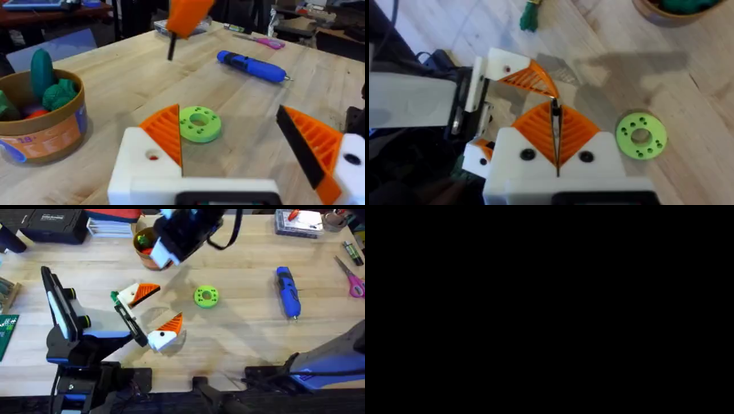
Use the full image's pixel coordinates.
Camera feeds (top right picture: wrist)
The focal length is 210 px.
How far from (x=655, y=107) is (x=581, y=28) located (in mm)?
206

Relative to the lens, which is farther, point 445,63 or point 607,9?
point 445,63

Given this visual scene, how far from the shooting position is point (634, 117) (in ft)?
1.276

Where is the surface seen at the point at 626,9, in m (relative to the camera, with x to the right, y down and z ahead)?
(0.130, -0.164, 0.377)

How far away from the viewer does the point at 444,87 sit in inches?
9.67

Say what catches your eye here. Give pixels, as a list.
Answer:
- thin screw (555,109)

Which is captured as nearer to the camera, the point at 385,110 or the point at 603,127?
the point at 385,110

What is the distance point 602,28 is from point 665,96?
174 mm

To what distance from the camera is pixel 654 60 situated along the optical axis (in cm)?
38.1

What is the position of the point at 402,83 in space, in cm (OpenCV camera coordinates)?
(-15.2, -1.6, 20.9)

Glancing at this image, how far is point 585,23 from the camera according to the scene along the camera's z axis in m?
0.397

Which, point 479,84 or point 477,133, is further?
point 477,133

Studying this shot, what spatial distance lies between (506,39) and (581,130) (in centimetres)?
33.4

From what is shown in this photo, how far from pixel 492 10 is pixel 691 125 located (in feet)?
1.482

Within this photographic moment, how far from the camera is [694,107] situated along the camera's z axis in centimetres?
38.0

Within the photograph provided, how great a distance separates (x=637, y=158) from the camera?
15.66 inches

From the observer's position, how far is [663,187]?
41.7 cm

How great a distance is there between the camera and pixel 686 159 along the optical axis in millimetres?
398
